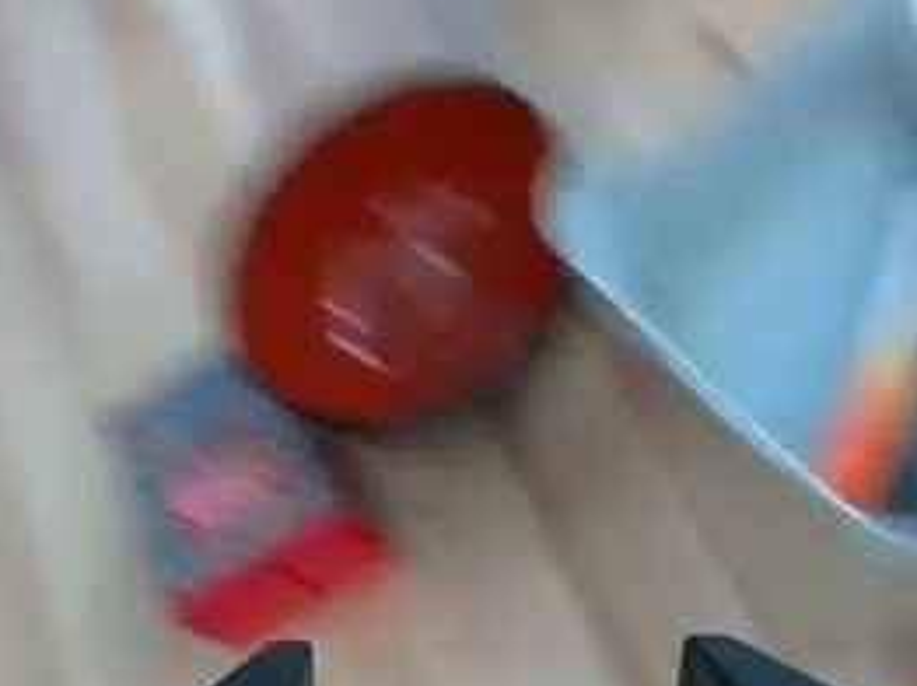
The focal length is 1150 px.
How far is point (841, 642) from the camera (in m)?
0.31
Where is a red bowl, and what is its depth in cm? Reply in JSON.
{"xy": [397, 288], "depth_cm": 36.6}
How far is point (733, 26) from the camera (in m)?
0.39
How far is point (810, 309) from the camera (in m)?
0.34
